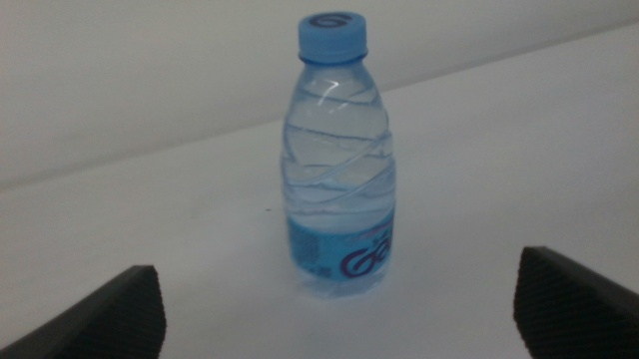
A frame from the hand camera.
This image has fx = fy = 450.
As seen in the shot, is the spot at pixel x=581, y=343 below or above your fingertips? below
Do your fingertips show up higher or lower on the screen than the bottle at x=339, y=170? lower
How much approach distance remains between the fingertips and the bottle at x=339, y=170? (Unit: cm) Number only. 10.6
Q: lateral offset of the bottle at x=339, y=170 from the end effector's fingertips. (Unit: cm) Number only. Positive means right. 0.6
